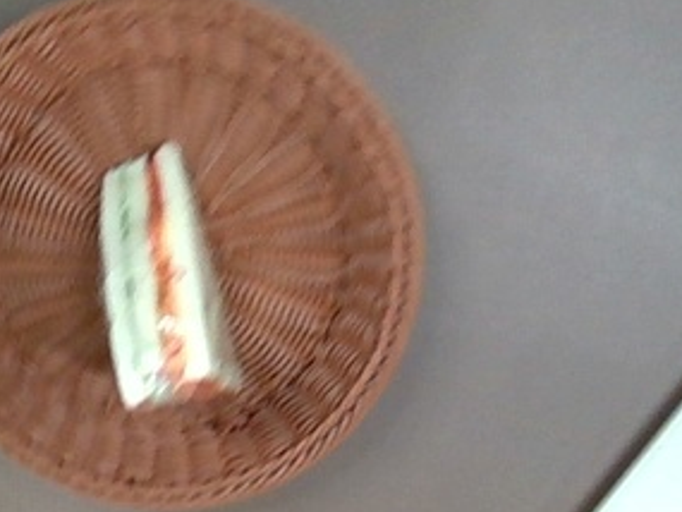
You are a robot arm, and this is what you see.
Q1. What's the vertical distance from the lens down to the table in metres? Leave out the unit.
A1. 0.571

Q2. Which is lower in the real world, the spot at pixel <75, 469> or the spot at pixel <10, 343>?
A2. spot at pixel <10, 343>

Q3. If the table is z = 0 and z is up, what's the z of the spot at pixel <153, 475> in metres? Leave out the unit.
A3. 0.044

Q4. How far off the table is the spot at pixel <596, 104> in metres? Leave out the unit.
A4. 0.000

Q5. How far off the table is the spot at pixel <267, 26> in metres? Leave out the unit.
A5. 0.052

